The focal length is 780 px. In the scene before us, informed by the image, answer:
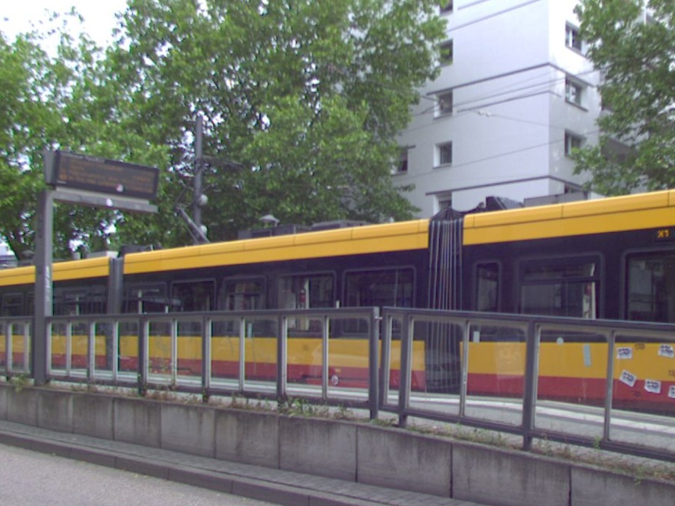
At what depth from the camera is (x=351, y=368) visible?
14686mm

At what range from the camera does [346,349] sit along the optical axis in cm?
1476

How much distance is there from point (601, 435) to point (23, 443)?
7.05 meters

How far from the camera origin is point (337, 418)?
22.0 ft

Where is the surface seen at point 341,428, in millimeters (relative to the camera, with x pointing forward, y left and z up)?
(6509, -35, -1439)

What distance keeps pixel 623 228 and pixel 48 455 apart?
8128 mm

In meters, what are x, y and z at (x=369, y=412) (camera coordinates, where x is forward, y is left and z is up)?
(6.94, -0.29, -1.40)

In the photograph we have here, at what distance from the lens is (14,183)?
42243mm

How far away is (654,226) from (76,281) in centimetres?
1684

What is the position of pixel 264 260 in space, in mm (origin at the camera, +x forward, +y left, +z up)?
(16833, 1519, -166)

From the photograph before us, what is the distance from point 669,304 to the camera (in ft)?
41.5

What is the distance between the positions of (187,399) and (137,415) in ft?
1.86

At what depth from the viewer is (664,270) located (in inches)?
502

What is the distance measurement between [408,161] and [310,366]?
30.8 m

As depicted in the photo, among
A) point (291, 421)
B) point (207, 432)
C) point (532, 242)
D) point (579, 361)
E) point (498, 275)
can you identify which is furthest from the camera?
point (498, 275)

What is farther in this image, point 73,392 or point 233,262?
point 233,262

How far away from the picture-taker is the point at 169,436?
837cm

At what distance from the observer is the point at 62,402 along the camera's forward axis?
10.1 m

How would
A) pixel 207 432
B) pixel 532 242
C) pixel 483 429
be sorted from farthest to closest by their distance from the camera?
pixel 532 242, pixel 207 432, pixel 483 429

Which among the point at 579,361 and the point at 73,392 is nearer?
the point at 73,392

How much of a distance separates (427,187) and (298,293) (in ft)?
84.2

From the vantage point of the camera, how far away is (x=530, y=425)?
5.93m

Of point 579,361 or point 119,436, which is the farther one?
point 579,361
